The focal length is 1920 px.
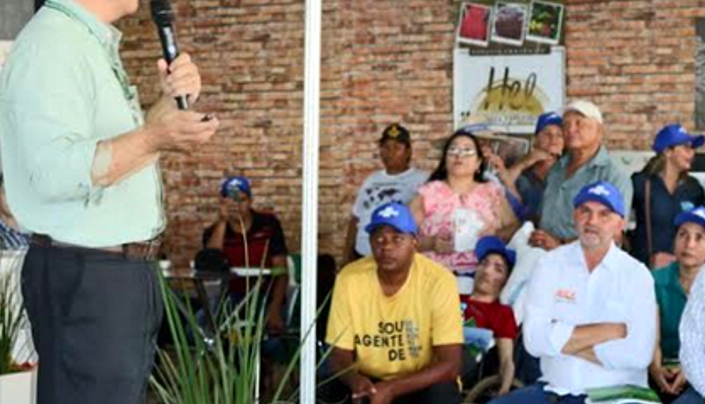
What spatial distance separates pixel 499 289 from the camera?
27.1ft

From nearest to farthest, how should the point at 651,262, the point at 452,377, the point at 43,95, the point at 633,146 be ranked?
the point at 43,95 < the point at 452,377 < the point at 651,262 < the point at 633,146

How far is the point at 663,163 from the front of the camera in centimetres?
899

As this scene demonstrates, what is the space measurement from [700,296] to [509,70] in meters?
7.14

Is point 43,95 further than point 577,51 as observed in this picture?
No

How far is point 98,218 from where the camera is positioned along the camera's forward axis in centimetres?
409

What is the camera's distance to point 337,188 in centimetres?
1436

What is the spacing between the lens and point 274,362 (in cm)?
1038

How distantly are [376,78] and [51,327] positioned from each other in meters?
10.2

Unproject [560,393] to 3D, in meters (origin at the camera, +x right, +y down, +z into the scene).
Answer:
(0.74, 0.68, 6.77)

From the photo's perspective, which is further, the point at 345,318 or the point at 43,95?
the point at 345,318

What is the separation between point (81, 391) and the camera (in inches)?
162

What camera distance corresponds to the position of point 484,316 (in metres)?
8.15

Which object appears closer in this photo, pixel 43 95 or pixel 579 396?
pixel 43 95

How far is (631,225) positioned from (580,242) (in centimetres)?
357

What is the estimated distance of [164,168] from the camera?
15.1 meters

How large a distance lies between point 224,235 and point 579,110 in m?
4.59

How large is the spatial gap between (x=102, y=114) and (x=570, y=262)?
9.89ft

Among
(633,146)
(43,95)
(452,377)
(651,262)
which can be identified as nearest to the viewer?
(43,95)

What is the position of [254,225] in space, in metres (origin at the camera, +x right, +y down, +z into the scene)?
(-0.63, 0.15, 12.42)

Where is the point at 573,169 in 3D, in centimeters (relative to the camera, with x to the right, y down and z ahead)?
(99, -14, 855)

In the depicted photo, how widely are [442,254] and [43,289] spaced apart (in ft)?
16.5

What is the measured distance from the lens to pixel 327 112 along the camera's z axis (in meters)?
14.4
